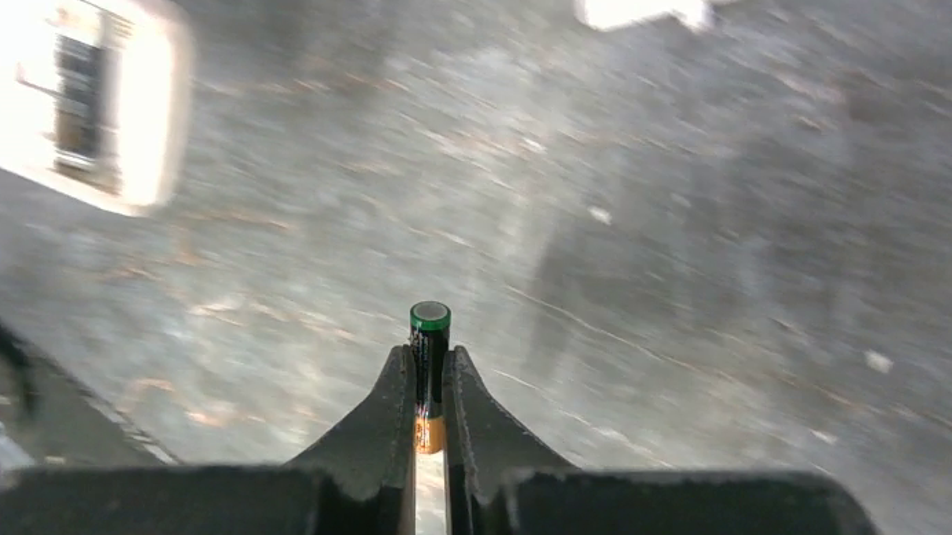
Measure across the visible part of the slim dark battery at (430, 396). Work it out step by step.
Actual span ≈ 3.6 cm
Edge pixels: (430, 301), (430, 453)
Span in pixels = 453 - 301 = 152 px
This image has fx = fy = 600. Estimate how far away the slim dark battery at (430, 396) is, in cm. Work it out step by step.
Distance from the camera = focal length * actual span / span in pixels = 600 * 3.6 / 152 = 14.2 cm
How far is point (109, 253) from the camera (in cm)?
28.7
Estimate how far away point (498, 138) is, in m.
0.163
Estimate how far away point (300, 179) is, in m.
0.206
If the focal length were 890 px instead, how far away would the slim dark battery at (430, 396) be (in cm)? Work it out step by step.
Distance from the camera = focal length * actual span / span in pixels = 890 * 3.6 / 152 = 21.1 cm
